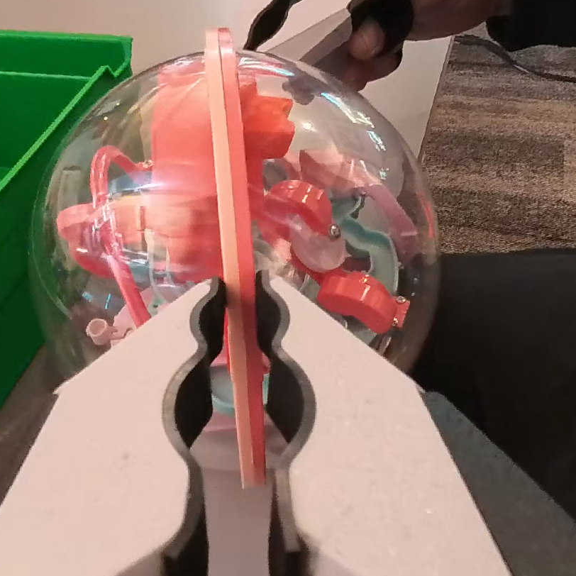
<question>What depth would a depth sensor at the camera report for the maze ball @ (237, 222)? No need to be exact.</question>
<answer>About 14 cm.</answer>
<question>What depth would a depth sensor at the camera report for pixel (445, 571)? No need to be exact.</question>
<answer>About 7 cm.</answer>
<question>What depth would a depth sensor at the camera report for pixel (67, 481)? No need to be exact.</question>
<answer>About 7 cm.</answer>
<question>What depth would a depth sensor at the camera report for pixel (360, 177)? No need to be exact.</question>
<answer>About 17 cm.</answer>
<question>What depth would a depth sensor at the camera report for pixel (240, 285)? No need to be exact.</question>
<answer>About 13 cm.</answer>
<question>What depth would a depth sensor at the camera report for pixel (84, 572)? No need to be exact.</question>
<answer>About 6 cm.</answer>
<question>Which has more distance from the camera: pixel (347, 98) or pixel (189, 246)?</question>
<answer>I think pixel (347, 98).</answer>
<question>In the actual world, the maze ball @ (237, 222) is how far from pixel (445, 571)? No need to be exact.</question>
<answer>The distance is about 9 cm.</answer>
